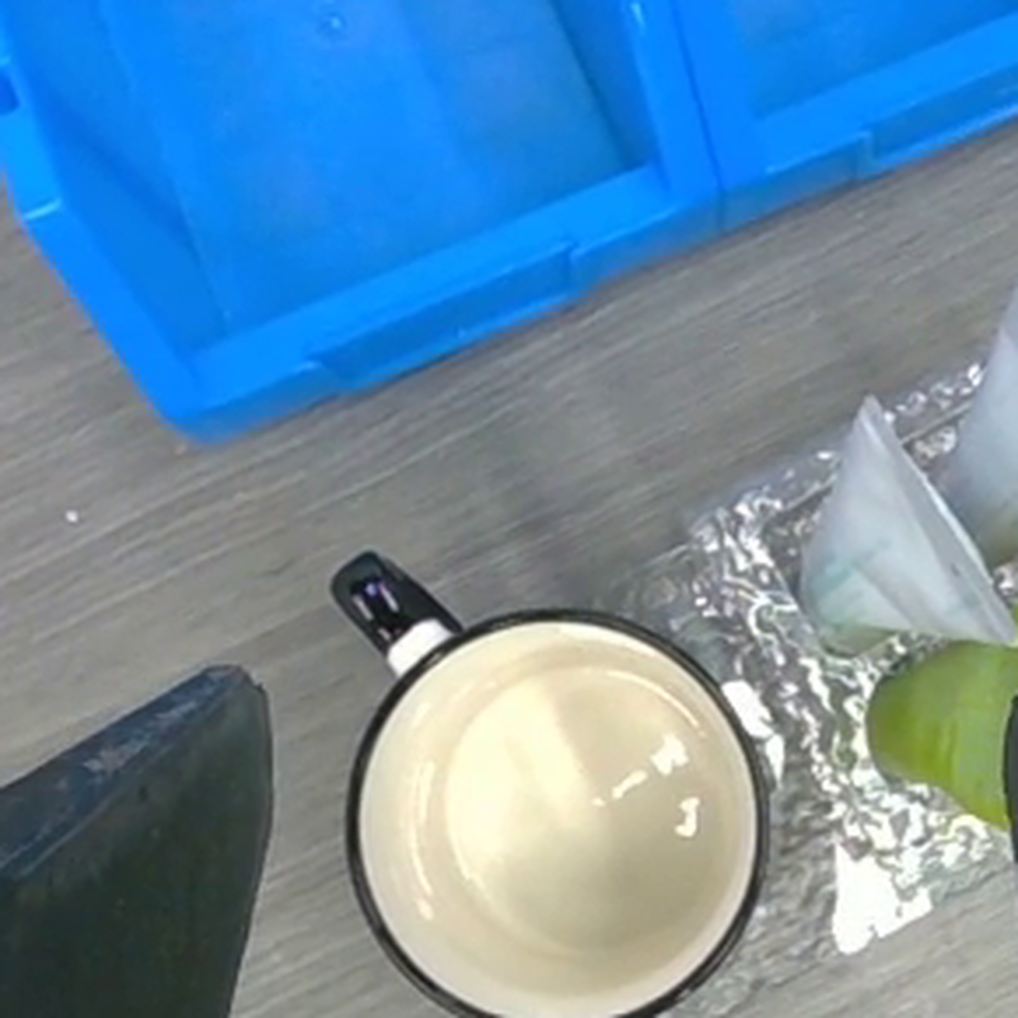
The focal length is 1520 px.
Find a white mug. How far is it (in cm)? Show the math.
Pixel: (561, 799)
Opposite edges: (349, 804), (764, 781)
Apparent size = √((764 − 349)² + (804 − 781)²) = 416 px
Actual size ≈ 8.7 cm
Depth = focal length × actual size ÷ apparent size = 1520 × 8.7 ÷ 416 = 31.8 cm
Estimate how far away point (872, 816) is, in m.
0.402
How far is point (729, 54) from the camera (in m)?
0.357
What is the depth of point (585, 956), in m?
0.320
